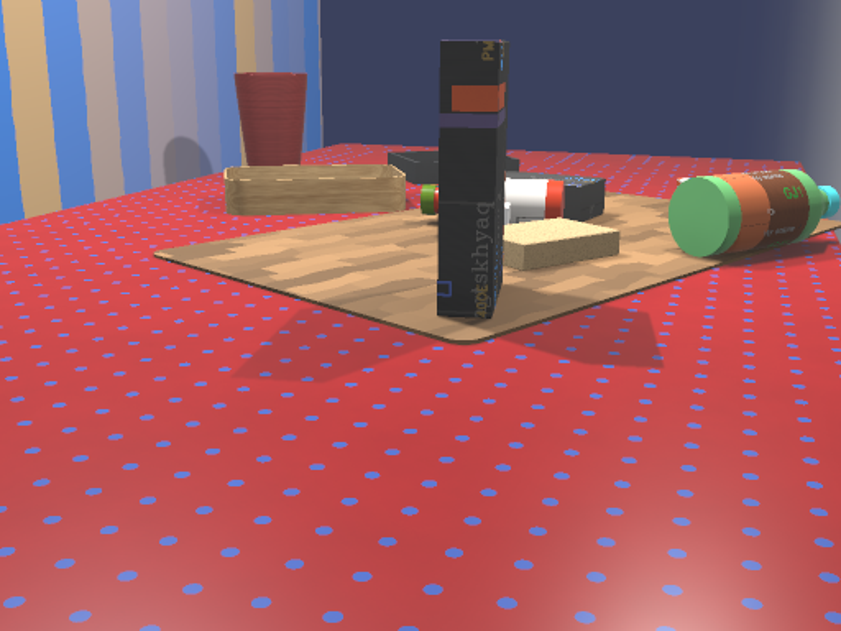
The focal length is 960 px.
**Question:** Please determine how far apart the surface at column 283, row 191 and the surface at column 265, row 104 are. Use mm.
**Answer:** 212 millimeters.

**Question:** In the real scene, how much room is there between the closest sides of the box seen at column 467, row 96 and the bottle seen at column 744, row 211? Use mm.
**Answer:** 200 millimeters.

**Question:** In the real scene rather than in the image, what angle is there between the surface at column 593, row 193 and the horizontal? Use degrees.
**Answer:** 89 deg.

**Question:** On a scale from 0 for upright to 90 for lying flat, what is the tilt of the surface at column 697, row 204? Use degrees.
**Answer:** 0 deg.

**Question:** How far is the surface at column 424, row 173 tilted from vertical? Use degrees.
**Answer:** 0 deg.

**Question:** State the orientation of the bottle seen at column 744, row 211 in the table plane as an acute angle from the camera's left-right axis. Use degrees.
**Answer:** 31 deg.

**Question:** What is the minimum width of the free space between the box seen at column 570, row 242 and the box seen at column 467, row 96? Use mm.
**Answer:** 46 millimeters.

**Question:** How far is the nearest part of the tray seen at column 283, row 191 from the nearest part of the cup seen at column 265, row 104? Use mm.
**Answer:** 78 millimeters.

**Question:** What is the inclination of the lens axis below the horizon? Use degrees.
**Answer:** 16 deg.

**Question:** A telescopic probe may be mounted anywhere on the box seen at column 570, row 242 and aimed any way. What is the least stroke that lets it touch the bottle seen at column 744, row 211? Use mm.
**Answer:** 53 millimeters.

